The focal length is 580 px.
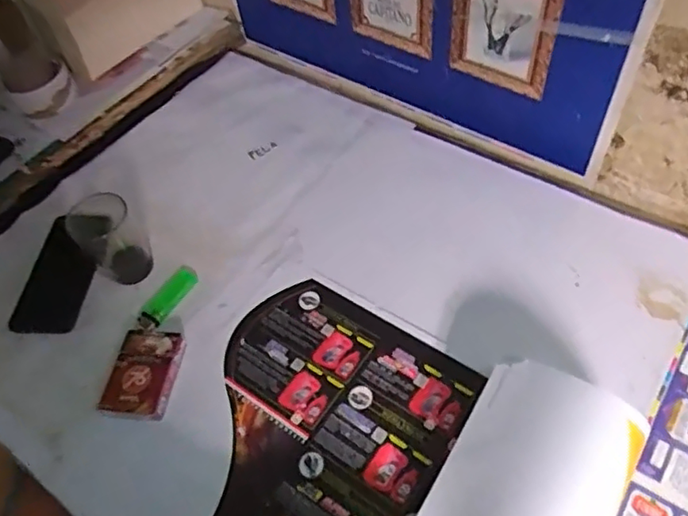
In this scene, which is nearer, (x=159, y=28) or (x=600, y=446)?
(x=600, y=446)

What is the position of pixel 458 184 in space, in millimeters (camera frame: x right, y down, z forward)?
(142, -91, 709)

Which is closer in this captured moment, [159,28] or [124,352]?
[124,352]

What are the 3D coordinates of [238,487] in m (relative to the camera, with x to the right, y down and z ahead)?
(-0.097, 0.213, 0.539)

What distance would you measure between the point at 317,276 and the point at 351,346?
0.104 meters

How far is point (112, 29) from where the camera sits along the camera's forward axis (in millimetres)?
854

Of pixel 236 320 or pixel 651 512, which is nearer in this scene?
pixel 651 512

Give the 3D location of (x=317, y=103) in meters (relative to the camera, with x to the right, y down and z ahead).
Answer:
(-0.037, -0.218, 0.819)

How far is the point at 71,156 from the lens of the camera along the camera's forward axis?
792 mm

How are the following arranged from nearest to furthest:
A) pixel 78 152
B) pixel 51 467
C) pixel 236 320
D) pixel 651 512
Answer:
1. pixel 651 512
2. pixel 51 467
3. pixel 236 320
4. pixel 78 152

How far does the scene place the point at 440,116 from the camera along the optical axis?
787 millimetres

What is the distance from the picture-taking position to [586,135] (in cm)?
65.8

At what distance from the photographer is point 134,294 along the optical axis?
2.228 ft

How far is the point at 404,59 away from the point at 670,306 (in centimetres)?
44.1

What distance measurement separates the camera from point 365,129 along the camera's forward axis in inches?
30.57

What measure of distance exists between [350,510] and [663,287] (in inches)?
15.49

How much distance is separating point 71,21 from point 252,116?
0.268 meters

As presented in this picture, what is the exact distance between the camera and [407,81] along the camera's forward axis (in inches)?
31.04

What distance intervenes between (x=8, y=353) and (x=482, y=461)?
20.11 inches

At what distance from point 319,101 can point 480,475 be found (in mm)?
557

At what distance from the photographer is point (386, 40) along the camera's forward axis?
2.442 feet

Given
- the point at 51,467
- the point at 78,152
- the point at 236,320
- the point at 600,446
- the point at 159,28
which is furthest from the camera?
the point at 159,28

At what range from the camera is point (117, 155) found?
79.5 cm
